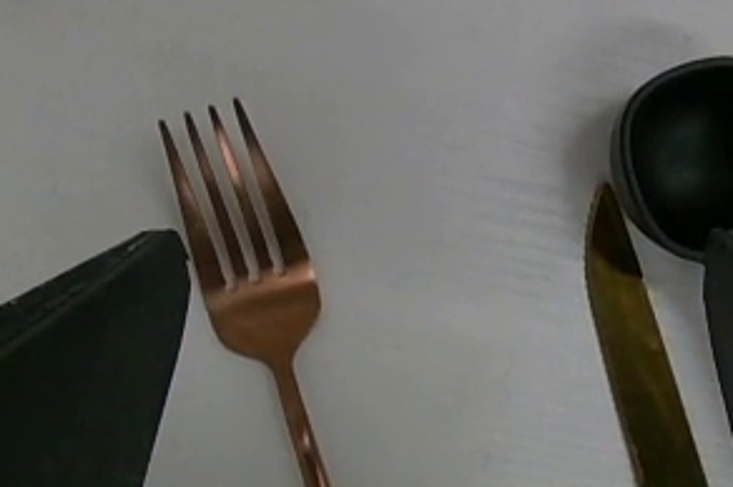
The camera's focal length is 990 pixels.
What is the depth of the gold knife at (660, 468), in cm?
24.4
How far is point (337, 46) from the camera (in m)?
0.253
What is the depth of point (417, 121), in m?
0.251
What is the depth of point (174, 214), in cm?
24.1
